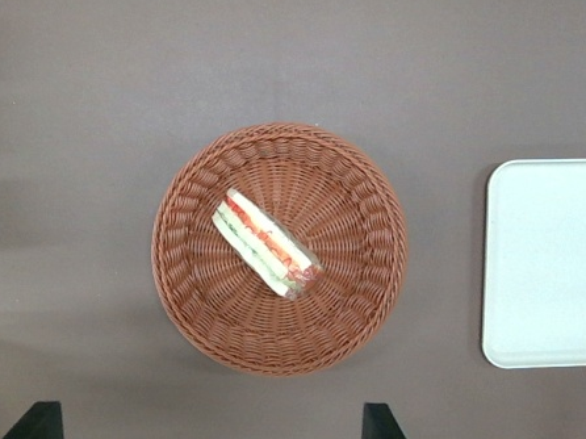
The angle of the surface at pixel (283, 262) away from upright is 47°.
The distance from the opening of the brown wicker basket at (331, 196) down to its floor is 4 centimetres.
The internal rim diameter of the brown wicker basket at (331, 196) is 27 centimetres.
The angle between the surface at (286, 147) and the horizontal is 59°.
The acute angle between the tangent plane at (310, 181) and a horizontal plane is 4°.
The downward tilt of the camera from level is 84°.
